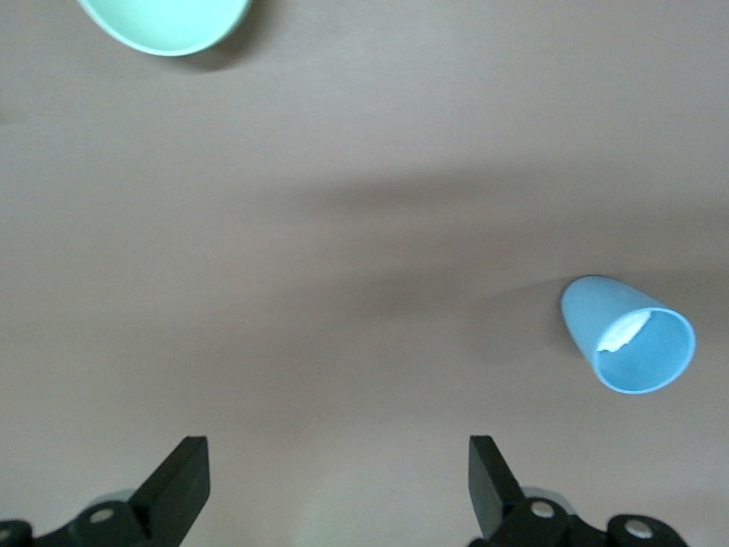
the green bowl @ <171, 17> up/down from approach axis (gripper frame): Up 9.9 inches.
required lateral move for the duller grey-blue cup @ <627, 337>: Right.
the duller grey-blue cup @ <627, 337> along-axis offset from the fingertips: 9.7 inches.
left/right shift for the green bowl @ <171, 17>: Left 5.7 inches.
fingertips to the green bowl @ <171, 17> along approach axis: 8.0 inches.
